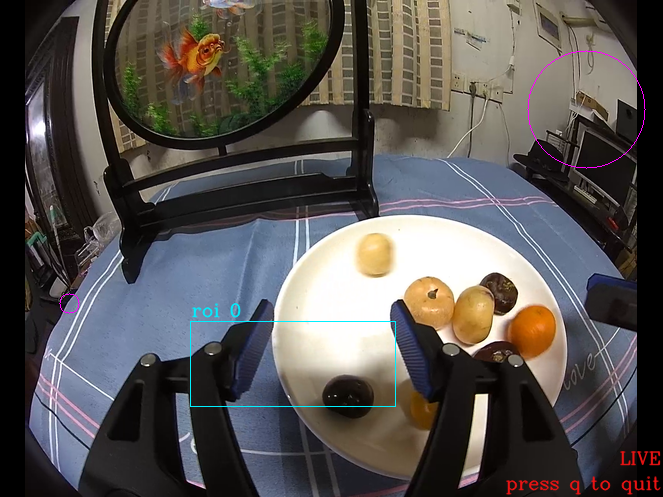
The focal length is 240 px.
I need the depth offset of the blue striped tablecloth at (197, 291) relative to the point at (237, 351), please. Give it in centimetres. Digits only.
13.8

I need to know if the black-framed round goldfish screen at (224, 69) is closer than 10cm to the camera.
No

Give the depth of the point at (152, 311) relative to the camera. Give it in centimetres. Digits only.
19.0

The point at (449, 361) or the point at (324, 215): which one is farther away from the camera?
point at (324, 215)

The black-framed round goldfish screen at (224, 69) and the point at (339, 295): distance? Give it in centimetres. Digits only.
26.7

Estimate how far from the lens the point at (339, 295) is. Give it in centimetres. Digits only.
20.3

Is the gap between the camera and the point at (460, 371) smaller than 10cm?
Yes

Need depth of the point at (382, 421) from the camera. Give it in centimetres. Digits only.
11.7

